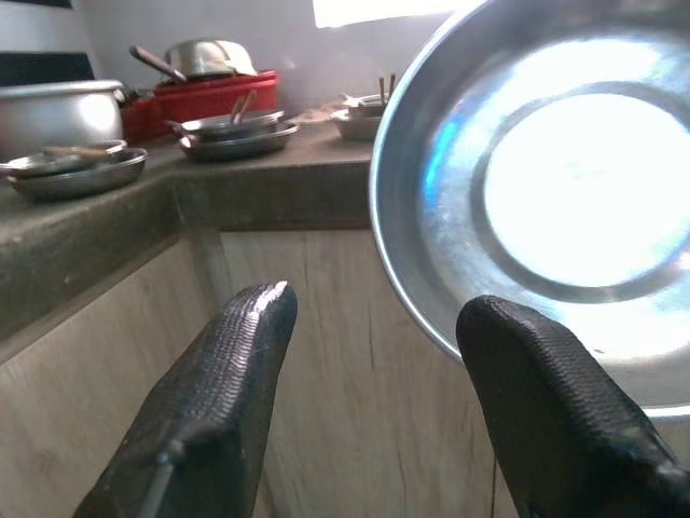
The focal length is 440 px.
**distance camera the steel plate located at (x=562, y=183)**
18.0 cm

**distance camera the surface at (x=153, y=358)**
57.1 cm

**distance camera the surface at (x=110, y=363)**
50.3 cm

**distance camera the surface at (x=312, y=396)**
76.0 cm

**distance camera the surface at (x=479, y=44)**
17.7 cm

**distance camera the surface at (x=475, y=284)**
18.2 cm

